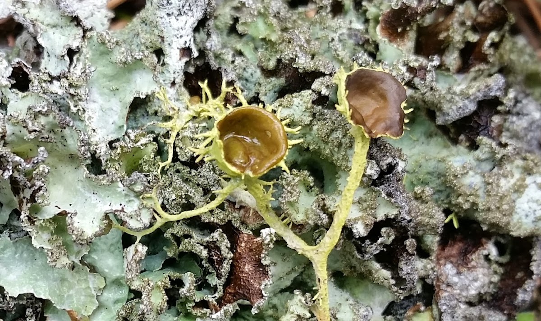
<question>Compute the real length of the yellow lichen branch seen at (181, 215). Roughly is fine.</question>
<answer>13 millimeters</answer>
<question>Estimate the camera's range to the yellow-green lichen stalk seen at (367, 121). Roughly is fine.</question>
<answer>72 millimeters</answer>
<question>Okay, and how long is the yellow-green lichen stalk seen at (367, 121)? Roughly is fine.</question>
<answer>25 millimeters</answer>
